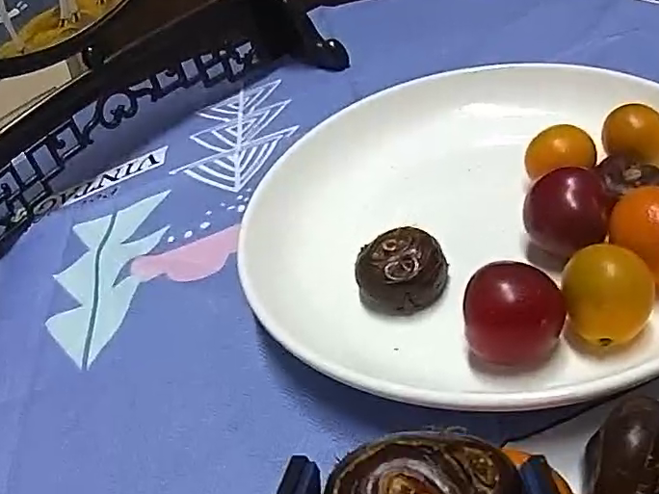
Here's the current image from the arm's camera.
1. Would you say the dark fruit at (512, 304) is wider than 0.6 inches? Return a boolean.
true
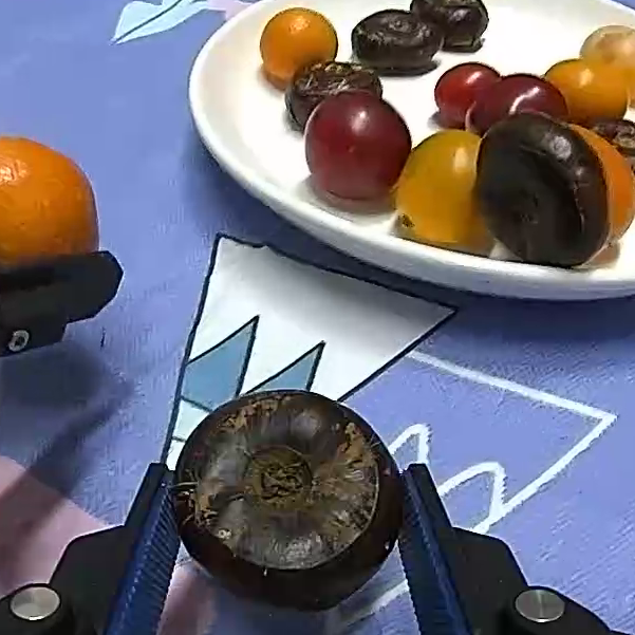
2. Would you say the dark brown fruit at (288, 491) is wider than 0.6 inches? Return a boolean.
true
